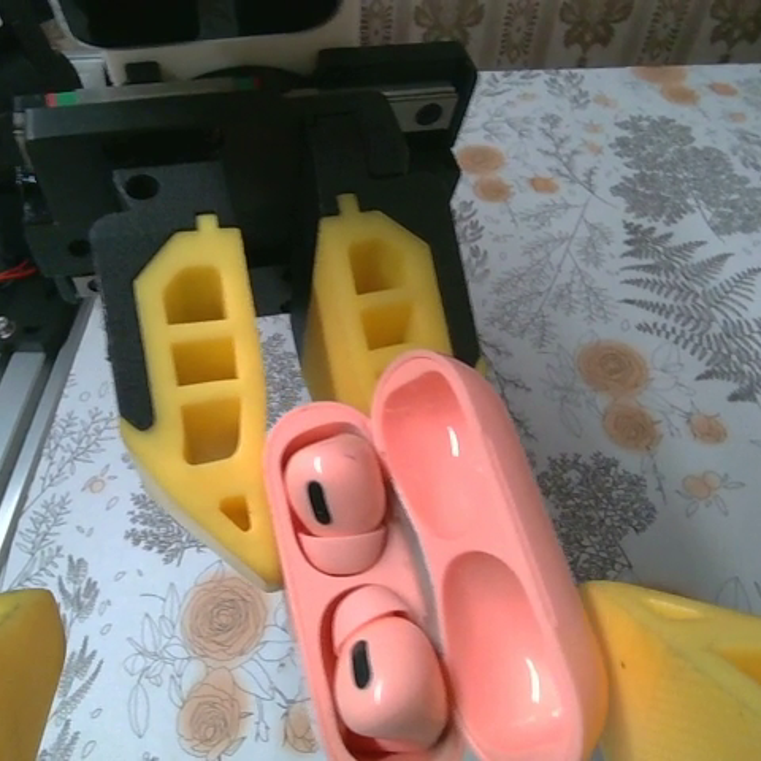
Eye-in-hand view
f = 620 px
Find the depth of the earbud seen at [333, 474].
Seen from the camera, the earbud seen at [333, 474] lies at a depth of 9.1 cm.
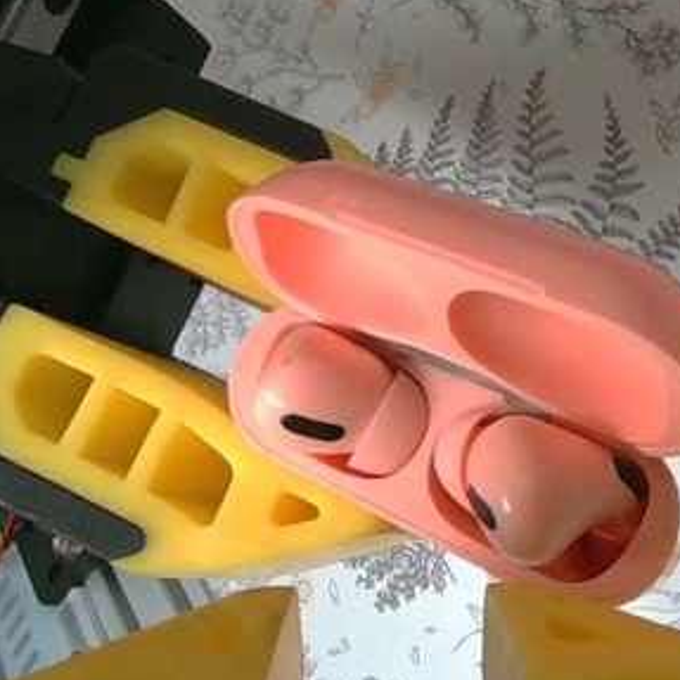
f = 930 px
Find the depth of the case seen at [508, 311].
Seen from the camera, the case seen at [508, 311] lies at a depth of 9.8 cm.
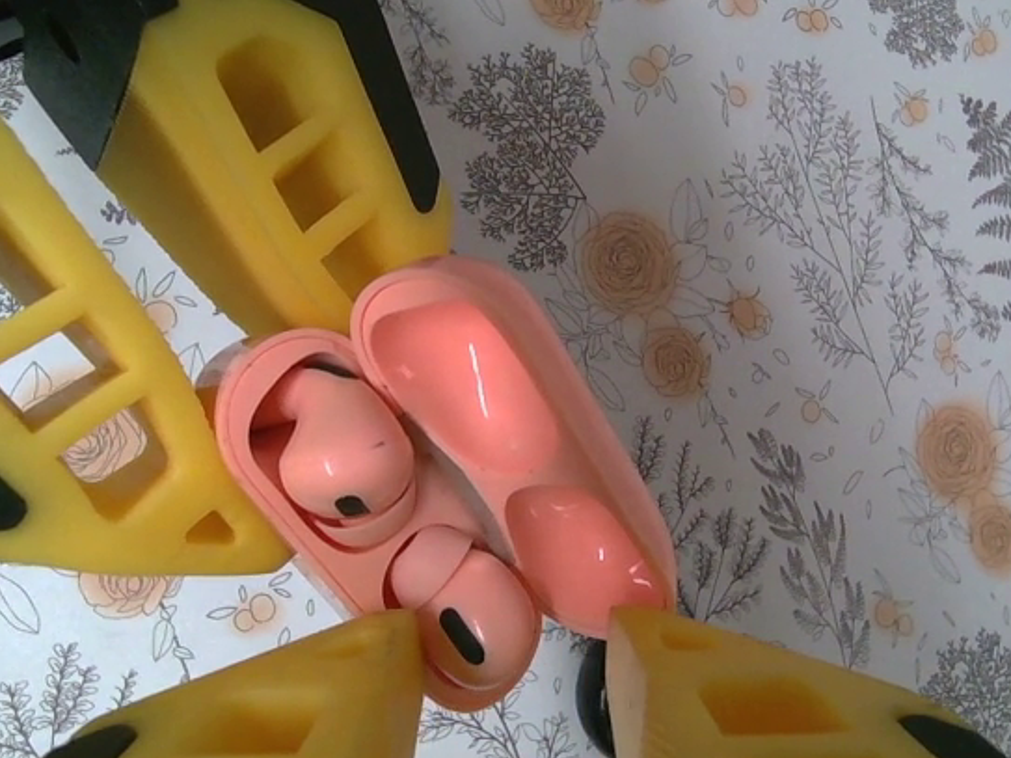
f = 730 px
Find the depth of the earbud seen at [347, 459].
Seen from the camera, the earbud seen at [347, 459] lies at a depth of 7.7 cm.
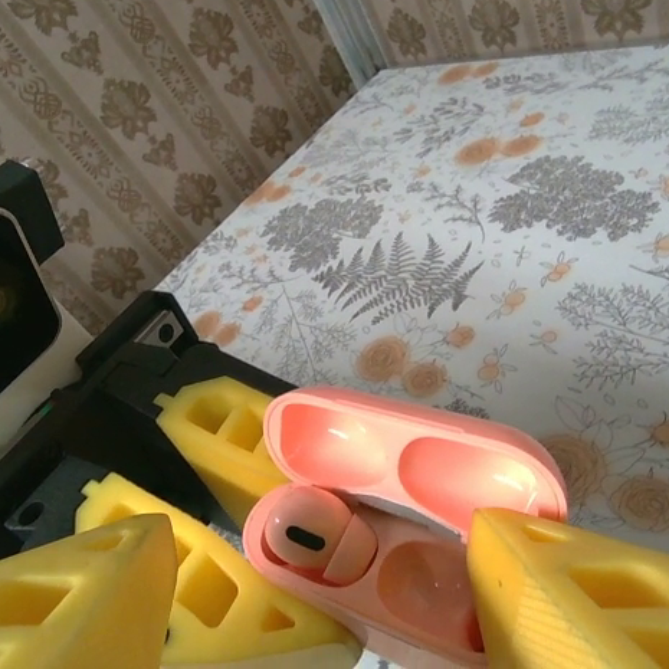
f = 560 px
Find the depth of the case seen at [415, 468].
Seen from the camera, the case seen at [415, 468] lies at a depth of 10.2 cm.
